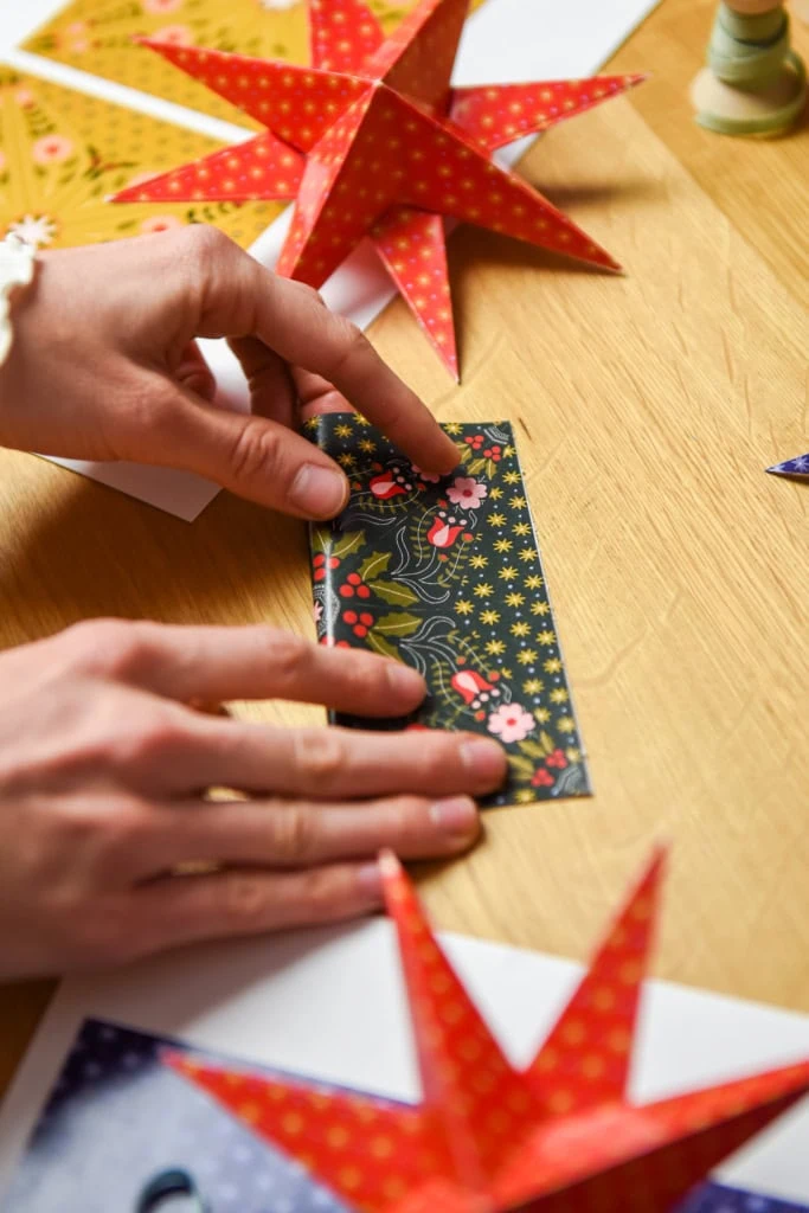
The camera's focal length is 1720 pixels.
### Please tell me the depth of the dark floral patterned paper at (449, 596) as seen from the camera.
Somewhere near 18.0 inches.

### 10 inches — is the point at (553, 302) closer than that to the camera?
no

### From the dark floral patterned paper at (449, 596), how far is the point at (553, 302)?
4.3 inches

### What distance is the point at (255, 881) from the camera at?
Roughly 16.2 inches from the viewpoint.

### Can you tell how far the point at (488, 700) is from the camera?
About 17.3 inches from the camera.

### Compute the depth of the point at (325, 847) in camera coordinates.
It's about 16.2 inches away.

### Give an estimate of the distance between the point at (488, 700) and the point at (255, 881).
~3.0 inches

